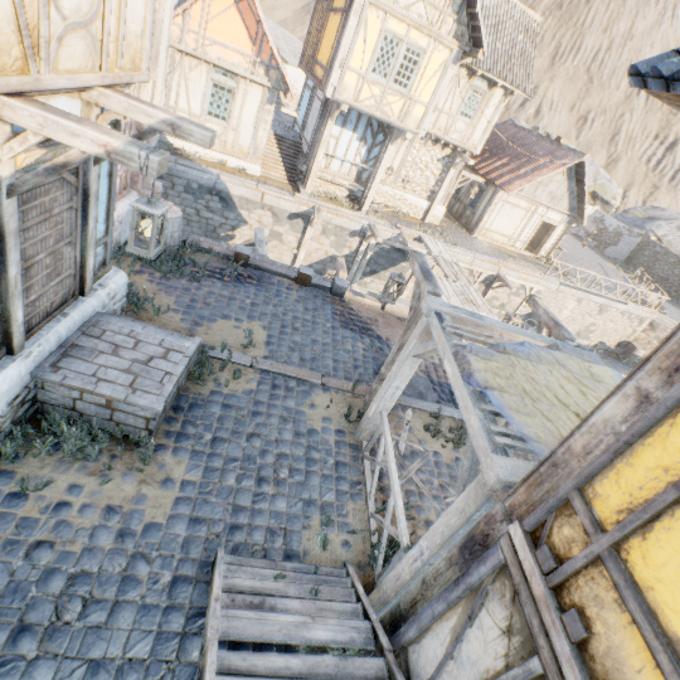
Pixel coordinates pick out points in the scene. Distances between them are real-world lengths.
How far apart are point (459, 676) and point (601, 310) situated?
2570 cm

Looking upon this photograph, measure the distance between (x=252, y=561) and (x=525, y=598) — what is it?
345cm

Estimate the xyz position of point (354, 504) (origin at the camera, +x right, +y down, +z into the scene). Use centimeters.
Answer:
(24, 253, 631)

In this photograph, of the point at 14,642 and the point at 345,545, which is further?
the point at 345,545

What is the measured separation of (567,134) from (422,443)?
6616 centimetres

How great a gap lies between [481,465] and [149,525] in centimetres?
402

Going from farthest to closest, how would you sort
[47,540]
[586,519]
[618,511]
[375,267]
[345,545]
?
[375,267], [345,545], [47,540], [586,519], [618,511]

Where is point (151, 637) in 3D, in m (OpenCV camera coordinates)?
(-1.89, 3.01, 4.28)

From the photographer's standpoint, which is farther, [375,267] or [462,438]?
[375,267]

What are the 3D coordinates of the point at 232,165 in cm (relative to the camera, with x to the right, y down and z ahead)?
(-433, -712, 1637)

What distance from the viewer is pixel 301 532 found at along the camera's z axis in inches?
224

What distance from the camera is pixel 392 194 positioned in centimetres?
2018

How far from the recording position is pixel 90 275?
241 inches

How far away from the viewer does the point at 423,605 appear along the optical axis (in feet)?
12.6

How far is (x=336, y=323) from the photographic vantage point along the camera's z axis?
10.2 m

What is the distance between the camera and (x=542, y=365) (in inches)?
206

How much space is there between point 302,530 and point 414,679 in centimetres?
234

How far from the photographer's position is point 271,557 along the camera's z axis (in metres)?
5.28

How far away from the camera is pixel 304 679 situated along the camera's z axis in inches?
138

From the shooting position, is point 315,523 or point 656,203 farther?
point 656,203

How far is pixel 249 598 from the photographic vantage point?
14.3ft

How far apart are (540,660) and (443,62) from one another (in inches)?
648

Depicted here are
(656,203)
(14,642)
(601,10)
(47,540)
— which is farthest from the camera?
(601,10)
